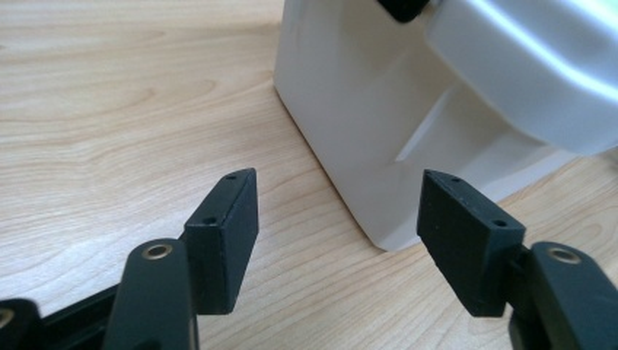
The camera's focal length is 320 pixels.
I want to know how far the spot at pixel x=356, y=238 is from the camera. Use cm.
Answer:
19.2 centimetres
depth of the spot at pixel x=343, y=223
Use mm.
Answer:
195 millimetres
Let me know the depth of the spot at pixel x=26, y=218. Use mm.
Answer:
151 millimetres
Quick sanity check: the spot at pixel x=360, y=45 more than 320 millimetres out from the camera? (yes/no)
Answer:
No
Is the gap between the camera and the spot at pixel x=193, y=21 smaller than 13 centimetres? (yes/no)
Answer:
No
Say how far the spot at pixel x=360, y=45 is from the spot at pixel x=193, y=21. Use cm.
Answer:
19.0 centimetres
